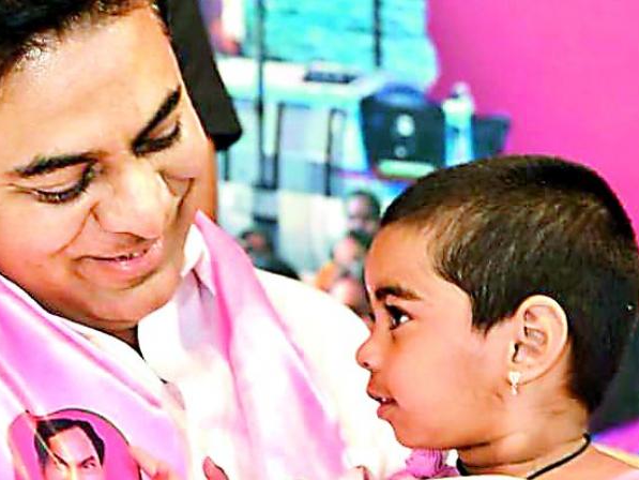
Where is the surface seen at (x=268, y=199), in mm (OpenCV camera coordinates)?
(-93, -73, 2611)

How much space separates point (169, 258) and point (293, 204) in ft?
5.03

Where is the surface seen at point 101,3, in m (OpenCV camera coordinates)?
(-0.15, -0.16, 0.97)

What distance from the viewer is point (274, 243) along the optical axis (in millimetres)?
2608

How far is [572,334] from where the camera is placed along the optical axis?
1.12 metres

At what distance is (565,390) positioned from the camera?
3.75 ft

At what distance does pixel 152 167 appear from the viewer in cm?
100

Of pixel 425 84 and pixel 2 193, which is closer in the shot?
pixel 2 193

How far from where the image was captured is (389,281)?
3.74 feet

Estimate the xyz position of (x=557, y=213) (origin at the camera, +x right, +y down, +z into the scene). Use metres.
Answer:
(0.18, -0.02, 1.12)

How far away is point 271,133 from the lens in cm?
259

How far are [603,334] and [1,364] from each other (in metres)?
0.47

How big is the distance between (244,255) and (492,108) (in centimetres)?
128

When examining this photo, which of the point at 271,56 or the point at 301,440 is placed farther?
the point at 271,56

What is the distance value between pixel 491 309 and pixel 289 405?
0.17 metres

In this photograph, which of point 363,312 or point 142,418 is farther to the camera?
point 363,312

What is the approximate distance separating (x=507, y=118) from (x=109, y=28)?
1.50 meters

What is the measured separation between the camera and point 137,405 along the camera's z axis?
1.04 meters

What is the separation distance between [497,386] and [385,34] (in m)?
1.43

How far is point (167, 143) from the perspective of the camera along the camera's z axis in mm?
1014

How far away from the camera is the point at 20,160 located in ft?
3.16
